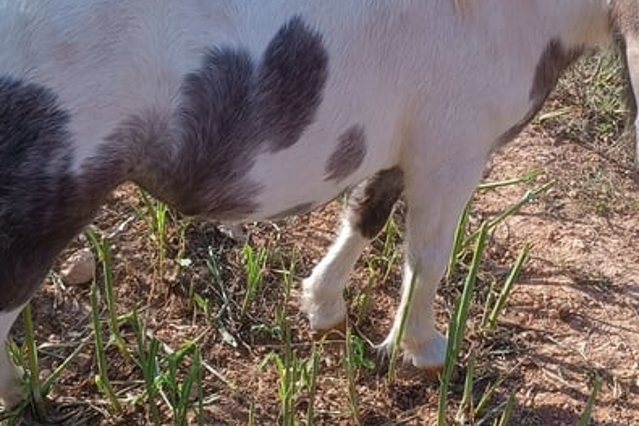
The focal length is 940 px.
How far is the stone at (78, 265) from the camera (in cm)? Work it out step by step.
Edge pixels: (80, 249), (80, 285)
Real span ≈ 12.4 cm
Span in pixels = 285 − 249 = 36 px
Depth = focal length × real span / span in pixels = 940 × 12.4 / 36 = 323.8 cm
